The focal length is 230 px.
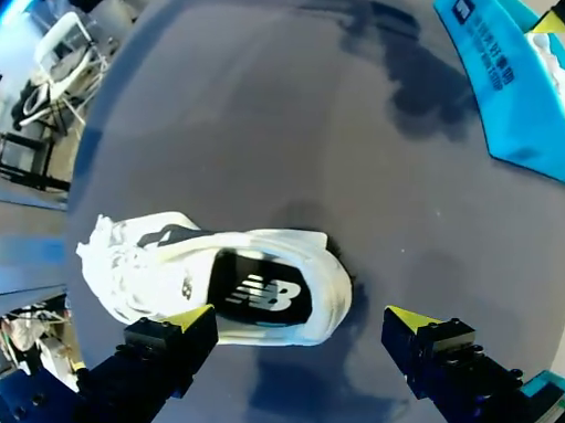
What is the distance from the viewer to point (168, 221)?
0.708 feet

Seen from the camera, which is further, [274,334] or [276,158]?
[276,158]

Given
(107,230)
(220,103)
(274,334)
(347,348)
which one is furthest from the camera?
(220,103)

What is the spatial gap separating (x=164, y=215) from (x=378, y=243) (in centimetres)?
22.5

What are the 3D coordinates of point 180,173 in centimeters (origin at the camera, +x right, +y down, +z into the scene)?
(-11.7, -4.4, 24.8)

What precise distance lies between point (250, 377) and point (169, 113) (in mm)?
338

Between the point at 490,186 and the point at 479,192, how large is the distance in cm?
2.7

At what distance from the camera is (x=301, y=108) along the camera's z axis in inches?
9.57

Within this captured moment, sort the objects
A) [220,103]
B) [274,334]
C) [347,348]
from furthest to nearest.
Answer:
1. [220,103]
2. [347,348]
3. [274,334]

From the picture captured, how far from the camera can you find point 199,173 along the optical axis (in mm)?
245

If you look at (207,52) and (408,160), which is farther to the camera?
(207,52)

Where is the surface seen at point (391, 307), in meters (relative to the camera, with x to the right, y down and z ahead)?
(0.050, 0.044, 0.093)

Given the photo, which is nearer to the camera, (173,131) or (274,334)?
(274,334)

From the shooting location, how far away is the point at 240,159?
242mm

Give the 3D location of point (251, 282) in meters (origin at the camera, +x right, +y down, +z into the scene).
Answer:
(-0.027, 0.059, 0.188)

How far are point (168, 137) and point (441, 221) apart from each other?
33.6 centimetres

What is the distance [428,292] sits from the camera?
20.6 centimetres

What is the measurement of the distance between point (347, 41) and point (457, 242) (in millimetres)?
298

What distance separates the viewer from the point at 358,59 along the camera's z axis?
24.6 cm

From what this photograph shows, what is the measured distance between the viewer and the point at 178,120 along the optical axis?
0.258 metres

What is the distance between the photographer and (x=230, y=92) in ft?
0.837

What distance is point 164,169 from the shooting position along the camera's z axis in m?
0.251

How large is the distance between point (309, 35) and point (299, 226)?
26.6 cm
